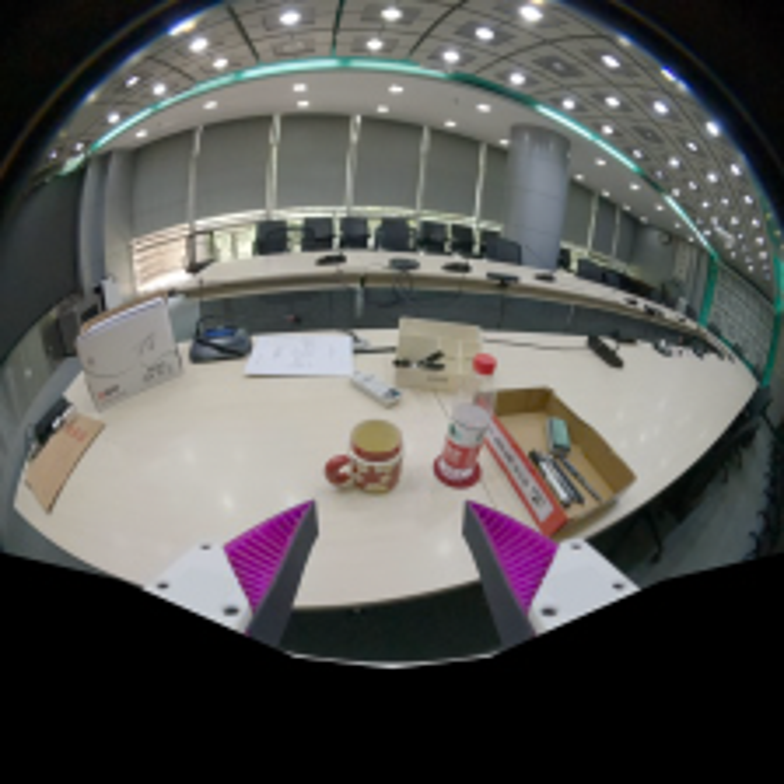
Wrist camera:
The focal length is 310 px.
Check whether the width of the cup is under 0.15 m. Write 1 for yes and 0 for no.
Answer:
1
i need the depth for the cup
In m, please.
Answer:
I'd estimate 0.439 m.
The cardboard box at x=519, y=428 or the smooth red plastic cap, farther from camera?
Answer:
The cardboard box is more distant.
how far is the cardboard box at x=519, y=428 from the cup at x=372, y=460 in real life
In m, please.
Answer:
Somewhere around 0.378 m.
Can you tell how far the bottle at x=474, y=404 is from the camera? In m, please.
Answer:
Somewhere near 0.416 m.
